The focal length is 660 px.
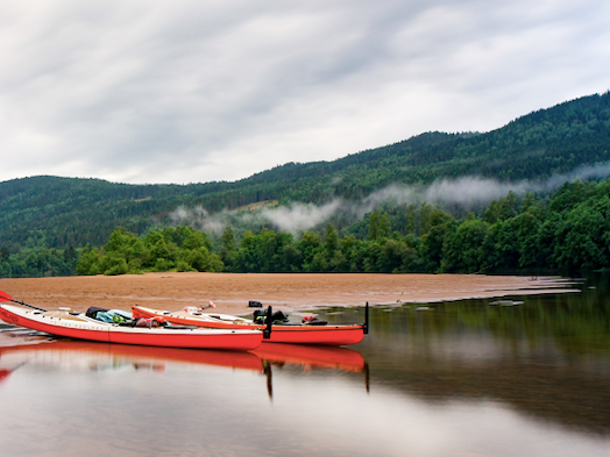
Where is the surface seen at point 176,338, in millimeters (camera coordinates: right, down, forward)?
(-2986, 2565, 14813)

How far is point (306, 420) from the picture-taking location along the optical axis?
8385mm

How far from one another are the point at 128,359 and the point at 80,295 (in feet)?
85.8

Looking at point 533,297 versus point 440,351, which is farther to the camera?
point 533,297

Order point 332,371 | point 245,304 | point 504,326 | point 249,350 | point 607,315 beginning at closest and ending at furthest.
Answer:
1. point 332,371
2. point 249,350
3. point 504,326
4. point 607,315
5. point 245,304

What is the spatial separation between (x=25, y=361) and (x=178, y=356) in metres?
3.34

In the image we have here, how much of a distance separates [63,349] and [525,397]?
32.3 feet

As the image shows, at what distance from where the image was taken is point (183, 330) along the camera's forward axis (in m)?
14.8

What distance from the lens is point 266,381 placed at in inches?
445

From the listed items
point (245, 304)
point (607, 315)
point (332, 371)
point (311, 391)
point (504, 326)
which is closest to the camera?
point (311, 391)

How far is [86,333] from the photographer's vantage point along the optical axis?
1577 centimetres

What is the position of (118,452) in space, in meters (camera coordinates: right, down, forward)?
(-1.91, 2.30, 6.45)

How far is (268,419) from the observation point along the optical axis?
8.36 m

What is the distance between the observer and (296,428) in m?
7.92

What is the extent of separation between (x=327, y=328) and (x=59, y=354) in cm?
617

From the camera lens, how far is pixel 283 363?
44.7 feet

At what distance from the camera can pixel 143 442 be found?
6.89 m

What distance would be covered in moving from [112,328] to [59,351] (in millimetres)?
1528

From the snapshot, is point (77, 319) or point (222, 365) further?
point (77, 319)

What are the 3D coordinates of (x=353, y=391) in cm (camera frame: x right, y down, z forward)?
(70, 256, 1050)

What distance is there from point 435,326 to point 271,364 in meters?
9.10

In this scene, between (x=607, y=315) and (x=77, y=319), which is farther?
(x=607, y=315)

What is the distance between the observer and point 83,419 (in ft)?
25.7
